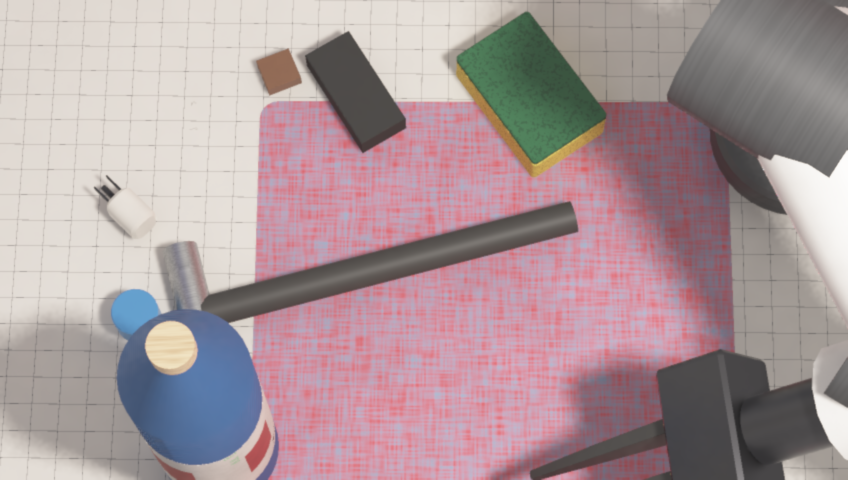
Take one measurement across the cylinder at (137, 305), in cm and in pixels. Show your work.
Physical span ≈ 3.6 cm
Edges: (114, 324), (151, 295)
Span in the image = √((151 - 114)² + (324 - 295)²) = 47 px
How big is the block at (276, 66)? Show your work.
Physical span ≈ 3.0 cm
Edges: (272, 54), (285, 88)
Span in the image = √((285 - 272)² + (88 - 54)²) = 36 px
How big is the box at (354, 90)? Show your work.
Physical span ≈ 8.9 cm
Edges: (325, 44), (386, 139)
Span in the image = √((386 - 325)² + (139 - 44)²) = 113 px
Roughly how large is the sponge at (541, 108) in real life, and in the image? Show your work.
Physical span ≈ 11.0 cm
Edges: (488, 36), (573, 151)
Span in the image = √((573 - 488)² + (151 - 36)²) = 143 px
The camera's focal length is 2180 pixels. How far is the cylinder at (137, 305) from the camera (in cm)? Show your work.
Depth = focal length × physical span / span in the image = 2180 × 3.6 / 47 = 167.0 cm
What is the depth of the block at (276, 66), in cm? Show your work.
Depth = focal length × physical span / span in the image = 2180 × 3.0 / 36 = 181.7 cm
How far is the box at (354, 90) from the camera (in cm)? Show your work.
Depth = focal length × physical span / span in the image = 2180 × 8.9 / 113 = 171.7 cm
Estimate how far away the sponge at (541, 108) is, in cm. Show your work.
Depth = focal length × physical span / span in the image = 2180 × 11.0 / 143 = 167.7 cm
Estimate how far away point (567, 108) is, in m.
1.667
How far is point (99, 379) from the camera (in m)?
1.648
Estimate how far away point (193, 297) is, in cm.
163.9
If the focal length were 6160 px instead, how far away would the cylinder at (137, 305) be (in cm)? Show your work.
Depth = focal length × physical span / span in the image = 6160 × 3.6 / 47 = 471.8 cm
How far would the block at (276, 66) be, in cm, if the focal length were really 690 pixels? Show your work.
Depth = focal length × physical span / span in the image = 690 × 3.0 / 36 = 57.5 cm
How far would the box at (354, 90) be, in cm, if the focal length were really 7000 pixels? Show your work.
Depth = focal length × physical span / span in the image = 7000 × 8.9 / 113 = 551.3 cm
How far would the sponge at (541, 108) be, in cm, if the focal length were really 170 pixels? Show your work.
Depth = focal length × physical span / span in the image = 170 × 11.0 / 143 = 13.1 cm
